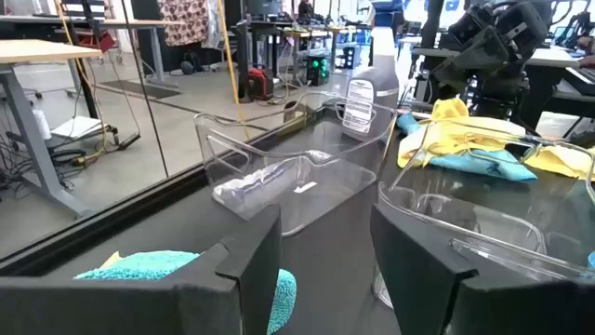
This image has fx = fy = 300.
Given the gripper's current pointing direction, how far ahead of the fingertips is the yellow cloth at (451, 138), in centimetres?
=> Approximately 37.9 cm.
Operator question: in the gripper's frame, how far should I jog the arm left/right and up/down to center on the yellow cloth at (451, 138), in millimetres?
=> Right: 234 mm / down: 61 mm.
